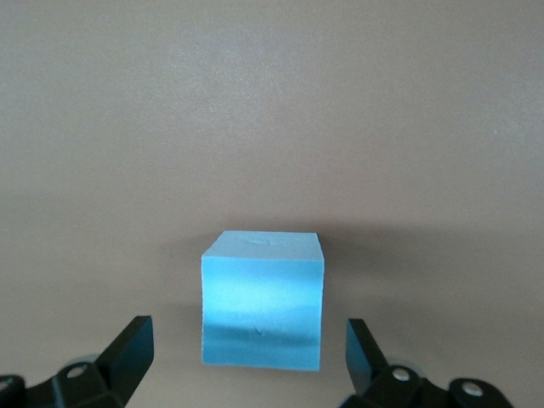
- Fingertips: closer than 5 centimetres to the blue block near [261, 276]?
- Yes.
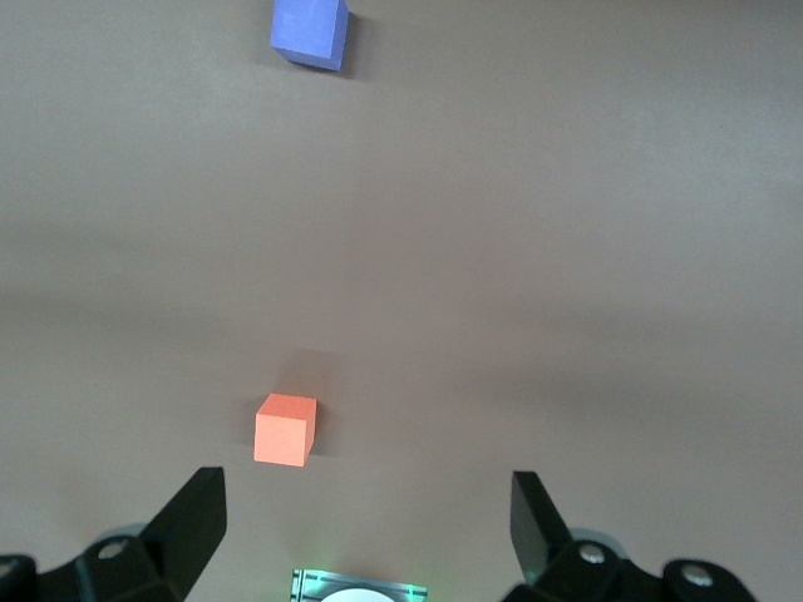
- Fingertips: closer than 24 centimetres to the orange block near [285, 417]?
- No.
